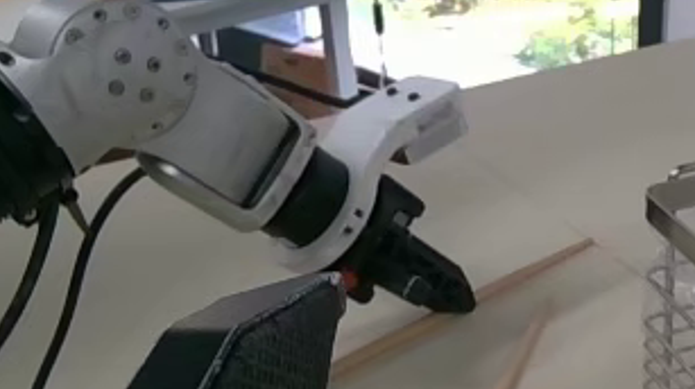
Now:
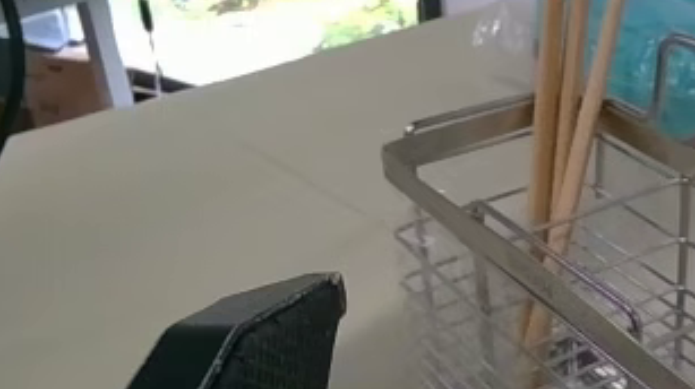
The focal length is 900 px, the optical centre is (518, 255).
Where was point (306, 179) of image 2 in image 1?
[533, 198]
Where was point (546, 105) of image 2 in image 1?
out of view
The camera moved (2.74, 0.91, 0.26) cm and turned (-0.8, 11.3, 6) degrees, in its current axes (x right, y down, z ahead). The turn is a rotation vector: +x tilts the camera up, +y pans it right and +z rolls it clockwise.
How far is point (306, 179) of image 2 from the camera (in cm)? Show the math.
In image 1: (533, 198)
Lens distortion: small
With the camera's turn undone = (533, 198) rotated by (0.8, -11.3, -6) degrees = (347, 192)
Parallax in x = 347 - 306 = 41 px
Pixels from centre = 347 - 518 = -171 px
Depth = (focal length * move right - pixels from centre * move ahead) / parallax = (900 * 2.74 - (-171) * 0.26) / 41 = (2466 - (-44.46)) / 41 = 2510.46 / 41 = 61.2 cm
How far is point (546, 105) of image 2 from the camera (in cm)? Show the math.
In image 1: out of view, so can't triangulate
Depth ≈ 32.7 cm
